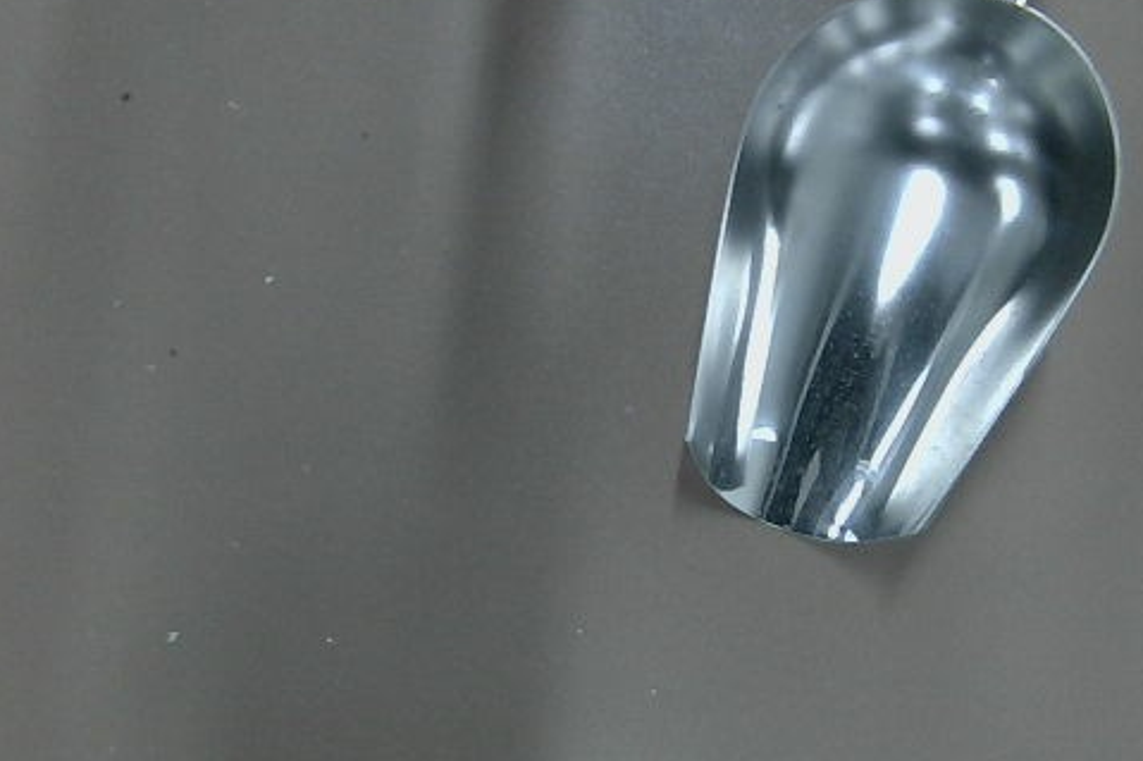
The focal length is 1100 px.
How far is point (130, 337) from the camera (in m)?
0.312
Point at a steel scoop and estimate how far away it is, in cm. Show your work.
Position in the image: (919, 196)
Edges: (743, 142), (1102, 232)
Size in pixels = sqrt((1102 - 743)^2 + (232 - 142)^2) = 370 px
Actual size ≈ 9.5 cm
Depth = focal length * actual size / size in pixels = 1100 * 9.5 / 370 = 28.2 cm
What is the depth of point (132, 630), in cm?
30.6
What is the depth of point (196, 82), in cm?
31.8
